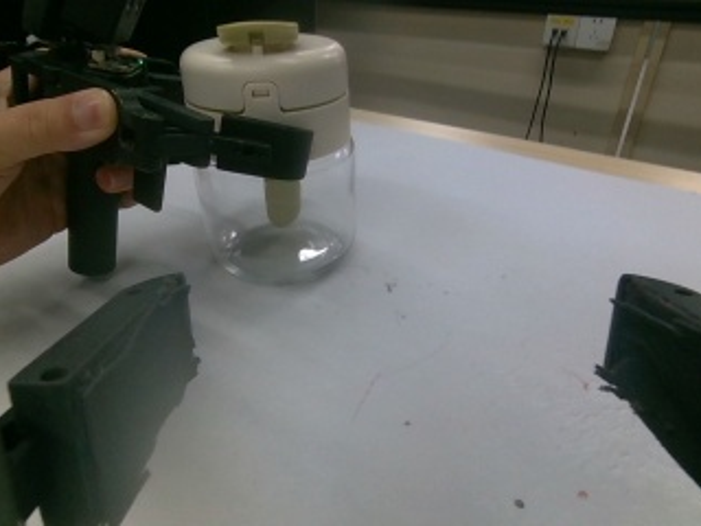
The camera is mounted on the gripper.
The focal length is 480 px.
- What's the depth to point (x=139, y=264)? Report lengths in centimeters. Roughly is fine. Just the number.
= 28
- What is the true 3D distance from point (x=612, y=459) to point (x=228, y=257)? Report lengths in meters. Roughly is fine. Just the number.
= 0.19
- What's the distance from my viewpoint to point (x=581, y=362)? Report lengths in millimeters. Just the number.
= 205
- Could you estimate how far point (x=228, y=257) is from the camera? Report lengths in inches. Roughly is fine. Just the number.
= 10
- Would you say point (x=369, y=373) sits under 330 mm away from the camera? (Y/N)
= Y
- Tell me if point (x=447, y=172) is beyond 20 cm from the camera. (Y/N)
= Y
